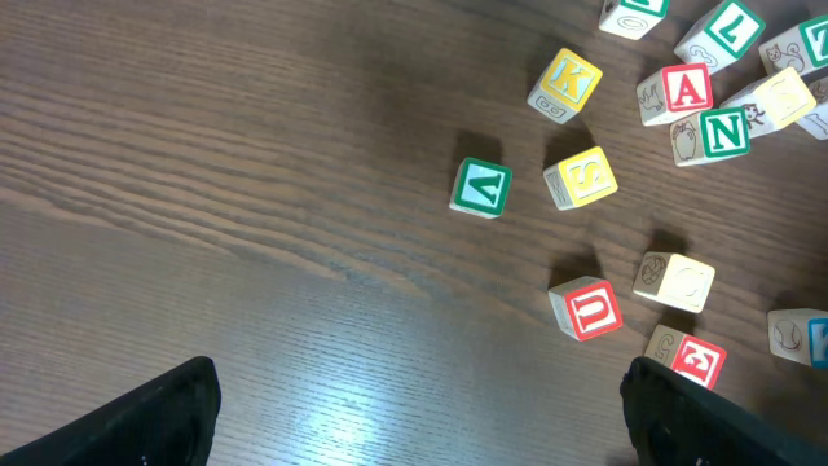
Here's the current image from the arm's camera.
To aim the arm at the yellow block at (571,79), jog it 9.6 cm right and 4.4 cm up.
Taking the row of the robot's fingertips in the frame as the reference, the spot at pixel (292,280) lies above it.
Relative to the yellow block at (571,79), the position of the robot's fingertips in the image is lower.
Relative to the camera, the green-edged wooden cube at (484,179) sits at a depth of 25.7 cm.
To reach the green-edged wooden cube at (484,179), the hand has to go right.
